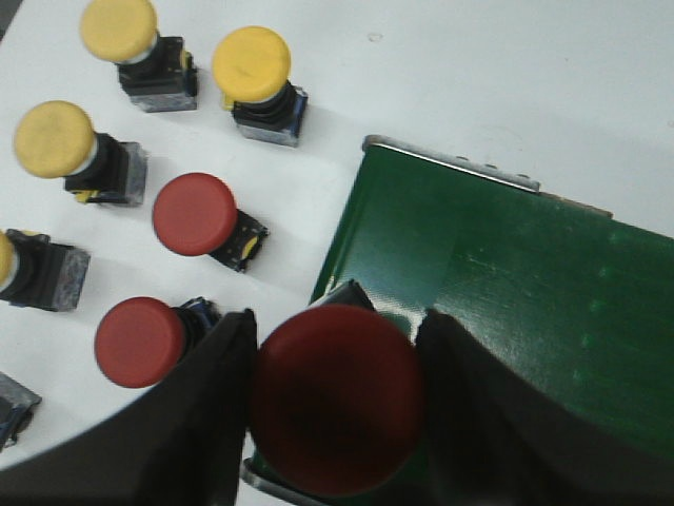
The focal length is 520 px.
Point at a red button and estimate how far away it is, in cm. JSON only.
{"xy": [338, 392], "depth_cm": 10.2}
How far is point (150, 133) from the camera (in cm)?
32.2
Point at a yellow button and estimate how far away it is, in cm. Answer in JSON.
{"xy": [55, 136], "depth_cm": 24.4}
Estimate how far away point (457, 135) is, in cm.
30.9
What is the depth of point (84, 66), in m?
0.335
